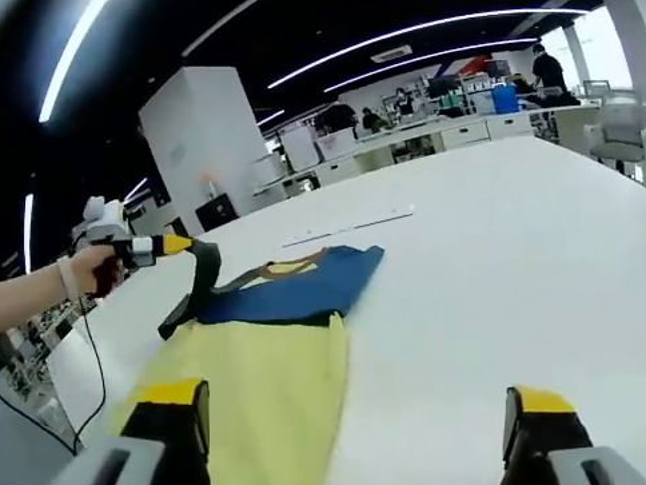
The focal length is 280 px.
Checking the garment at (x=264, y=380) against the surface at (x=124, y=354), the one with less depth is the garment at (x=264, y=380).
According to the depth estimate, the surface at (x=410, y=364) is 201 millimeters from the camera.
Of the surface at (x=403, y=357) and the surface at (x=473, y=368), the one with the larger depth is the surface at (x=403, y=357).
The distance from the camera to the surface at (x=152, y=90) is 2616 millimeters.
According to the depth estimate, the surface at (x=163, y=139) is 2788 millimeters from the camera.
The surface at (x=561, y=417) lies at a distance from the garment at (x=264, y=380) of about 246 millimeters.
